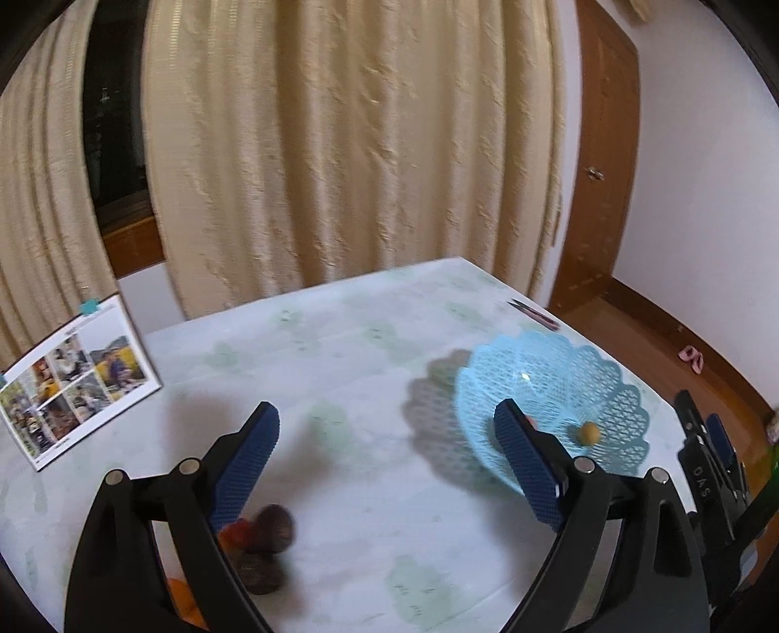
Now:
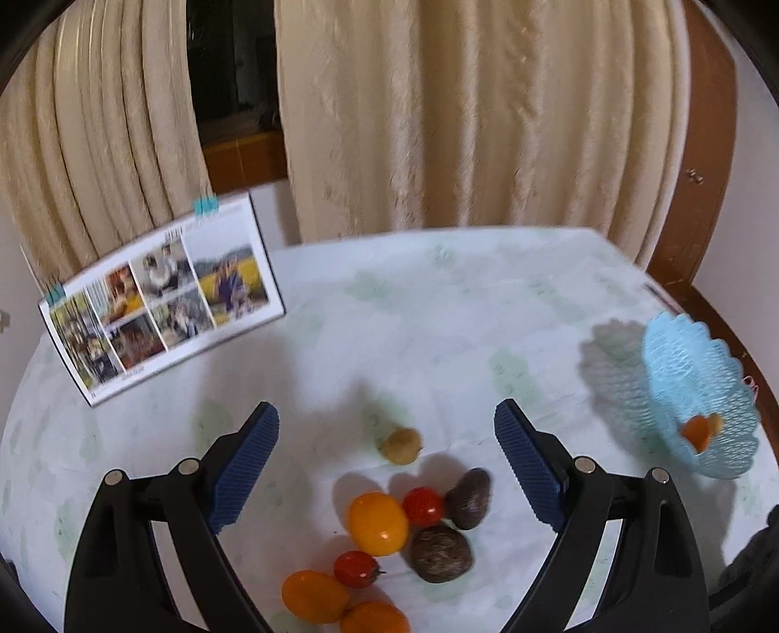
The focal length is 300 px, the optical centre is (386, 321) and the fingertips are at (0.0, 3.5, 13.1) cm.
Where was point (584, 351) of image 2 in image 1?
[413, 389]
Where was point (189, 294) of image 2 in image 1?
[89, 378]
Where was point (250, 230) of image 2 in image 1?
[123, 323]
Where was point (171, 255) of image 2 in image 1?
[72, 348]
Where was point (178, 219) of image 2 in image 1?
[73, 320]
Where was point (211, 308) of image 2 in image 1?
[107, 388]
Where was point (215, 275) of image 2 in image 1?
[105, 361]
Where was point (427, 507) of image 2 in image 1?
[238, 534]
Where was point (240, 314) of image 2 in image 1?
[128, 390]
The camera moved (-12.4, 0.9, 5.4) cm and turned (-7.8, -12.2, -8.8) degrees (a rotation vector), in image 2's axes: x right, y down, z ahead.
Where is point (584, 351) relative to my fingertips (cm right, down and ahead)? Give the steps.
Match in image 1: (413, 389)
Lens distortion: too large to triangulate
Depth ≈ 27.5 cm
Right of the camera ≈ 21.7 cm
Down from the camera ≈ 3.3 cm
From the fingertips = (right, down, depth) - fingertips = (21.7, 3.3, 27.5) - (0.0, 3.5, 13.1) = (21.7, -0.2, 14.4) cm
Would closing now pinch that exact spot? no
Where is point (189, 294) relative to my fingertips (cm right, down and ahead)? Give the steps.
Match in image 1: (89, 378)
Lens distortion: too large to triangulate
Depth ≈ 26.3 cm
Right of the camera ≈ -20.5 cm
Down from the camera ≈ -2.8 cm
From the fingertips = (right, down, depth) - fingertips = (-20.5, -2.8, 26.3) - (0.0, 3.5, 13.1) = (-20.5, -6.3, 13.2) cm
Would closing now pinch that exact spot? no
